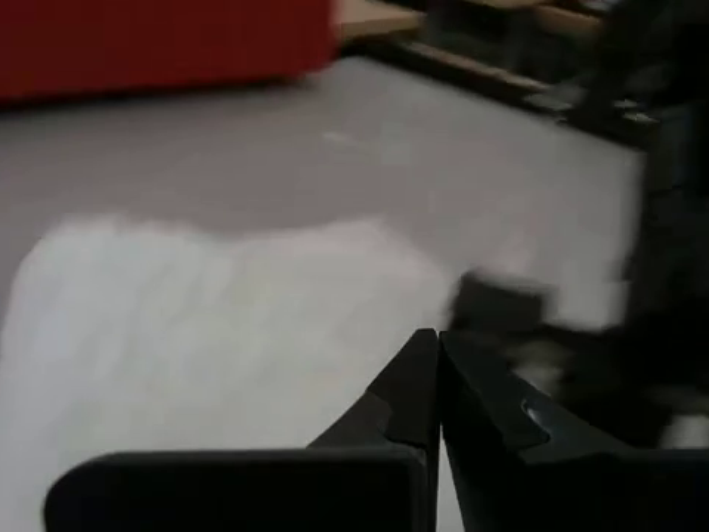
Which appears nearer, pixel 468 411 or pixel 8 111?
pixel 468 411

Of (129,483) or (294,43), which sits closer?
(129,483)

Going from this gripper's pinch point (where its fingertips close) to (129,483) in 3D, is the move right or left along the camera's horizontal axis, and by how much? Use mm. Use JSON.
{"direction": "left", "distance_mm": 36}

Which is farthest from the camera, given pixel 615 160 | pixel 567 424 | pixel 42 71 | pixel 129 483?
pixel 615 160

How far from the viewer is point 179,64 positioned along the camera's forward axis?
44.7cm

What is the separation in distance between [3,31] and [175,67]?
0.412 ft

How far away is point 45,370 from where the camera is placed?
22.2 centimetres

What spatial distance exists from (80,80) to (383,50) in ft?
1.460

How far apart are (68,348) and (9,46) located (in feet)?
0.850

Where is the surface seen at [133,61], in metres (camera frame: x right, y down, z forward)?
(-0.187, -0.174, 0.422)

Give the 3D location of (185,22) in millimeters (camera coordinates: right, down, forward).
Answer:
(-146, -211, 427)

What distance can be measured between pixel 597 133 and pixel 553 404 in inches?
24.49

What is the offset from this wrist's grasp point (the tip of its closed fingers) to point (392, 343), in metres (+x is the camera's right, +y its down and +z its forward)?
(0.002, 0.023, 0.156)

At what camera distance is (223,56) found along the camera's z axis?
18.45 inches

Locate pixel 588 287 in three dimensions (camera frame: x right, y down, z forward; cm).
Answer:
(16.9, 1.5, 33.1)

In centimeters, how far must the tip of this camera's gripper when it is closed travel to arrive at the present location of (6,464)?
17.5

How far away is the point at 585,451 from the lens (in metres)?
0.053

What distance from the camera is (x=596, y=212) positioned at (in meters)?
0.432

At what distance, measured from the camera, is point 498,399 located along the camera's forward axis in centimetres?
7.0

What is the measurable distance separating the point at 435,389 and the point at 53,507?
5.2 cm

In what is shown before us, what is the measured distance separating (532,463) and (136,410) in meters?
0.199

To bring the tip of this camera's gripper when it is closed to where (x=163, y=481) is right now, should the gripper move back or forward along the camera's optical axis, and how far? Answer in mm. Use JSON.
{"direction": "back", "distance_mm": 71}

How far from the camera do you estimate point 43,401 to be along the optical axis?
209 millimetres

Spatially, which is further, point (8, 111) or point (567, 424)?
point (8, 111)

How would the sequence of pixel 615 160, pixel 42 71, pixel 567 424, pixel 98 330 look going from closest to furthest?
pixel 567 424 → pixel 98 330 → pixel 42 71 → pixel 615 160

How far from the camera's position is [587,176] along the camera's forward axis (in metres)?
0.497

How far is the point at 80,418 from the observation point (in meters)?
0.204
